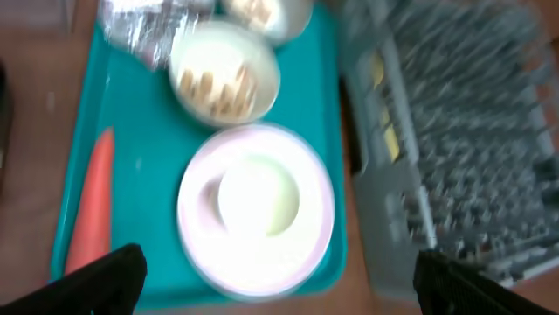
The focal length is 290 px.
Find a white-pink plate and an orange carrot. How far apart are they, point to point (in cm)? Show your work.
White-pink plate: at (255, 268), depth ~ 31.1 cm
Orange carrot: at (90, 245), depth ~ 23.4 cm
Difference in the image plane ~ 13.9 cm
Depth difference = 31.1 - 23.4 = 7.7 cm
Straight-line distance = sqrt(difference in the image plane**2 + depth difference**2) = sqrt(13.9**2 + 7.7**2) = 15.9 cm
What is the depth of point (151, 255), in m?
0.273
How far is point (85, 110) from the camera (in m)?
0.266
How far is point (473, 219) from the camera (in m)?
0.478
